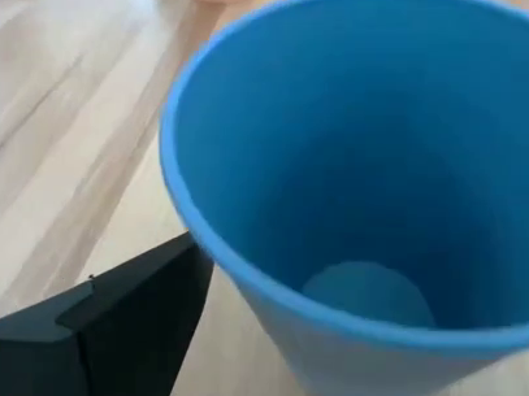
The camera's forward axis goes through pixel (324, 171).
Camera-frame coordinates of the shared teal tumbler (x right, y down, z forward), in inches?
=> (1.1, 0.0, 4.8)
